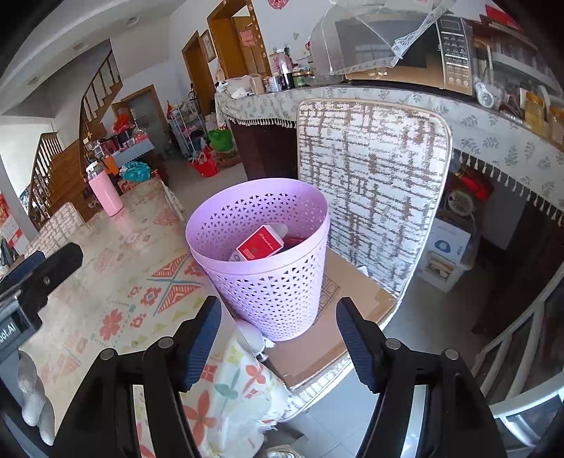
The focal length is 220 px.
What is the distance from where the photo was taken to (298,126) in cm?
55.4

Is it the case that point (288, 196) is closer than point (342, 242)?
Yes

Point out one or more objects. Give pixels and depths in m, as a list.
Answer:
- red carton (260, 244): 0.364 m
- lilac perforated trash basket (268, 282): 0.255 m

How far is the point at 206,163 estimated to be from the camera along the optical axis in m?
2.523

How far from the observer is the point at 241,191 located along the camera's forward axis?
388 millimetres

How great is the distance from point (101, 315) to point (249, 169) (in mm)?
1689

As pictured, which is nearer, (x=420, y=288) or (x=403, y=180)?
(x=403, y=180)

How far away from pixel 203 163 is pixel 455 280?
2784 mm

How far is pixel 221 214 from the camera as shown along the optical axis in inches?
15.35

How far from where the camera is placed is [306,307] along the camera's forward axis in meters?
0.341

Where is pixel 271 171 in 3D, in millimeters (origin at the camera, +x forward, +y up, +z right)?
(1595, 553, -47)

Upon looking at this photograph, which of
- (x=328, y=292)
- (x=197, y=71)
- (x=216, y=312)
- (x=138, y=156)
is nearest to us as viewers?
(x=216, y=312)

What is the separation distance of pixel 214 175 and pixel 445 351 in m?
2.859

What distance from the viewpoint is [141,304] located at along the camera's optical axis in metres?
0.248

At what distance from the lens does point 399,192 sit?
1.282 feet

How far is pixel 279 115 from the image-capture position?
3.348 feet

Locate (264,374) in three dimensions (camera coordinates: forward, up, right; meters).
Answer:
(0.224, -0.156, -0.016)

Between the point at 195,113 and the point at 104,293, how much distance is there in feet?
13.200
